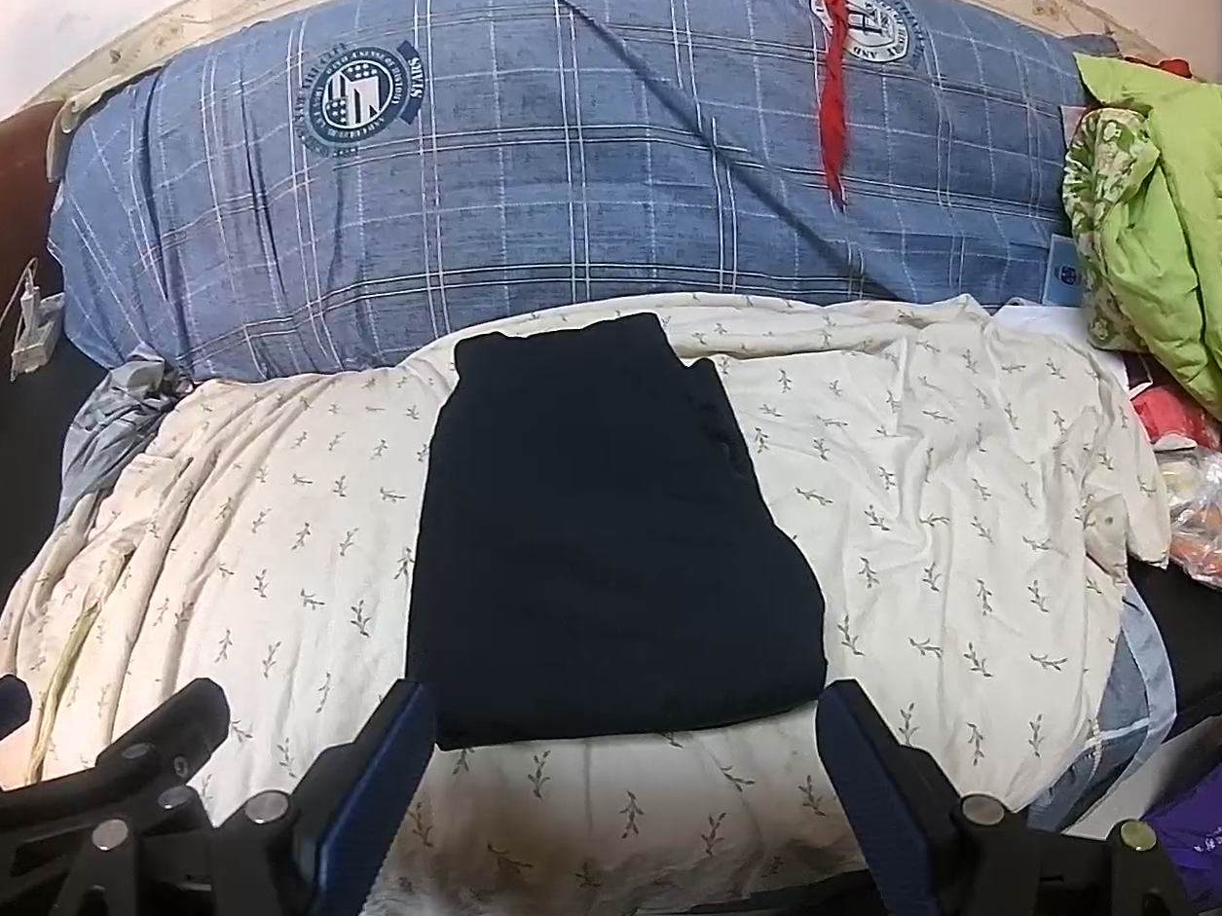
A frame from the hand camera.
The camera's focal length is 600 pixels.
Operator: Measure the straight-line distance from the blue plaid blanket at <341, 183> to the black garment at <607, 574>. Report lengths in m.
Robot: 0.539
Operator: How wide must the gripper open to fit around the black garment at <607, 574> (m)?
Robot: 0.205
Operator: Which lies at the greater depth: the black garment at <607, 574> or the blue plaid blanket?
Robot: blue plaid blanket
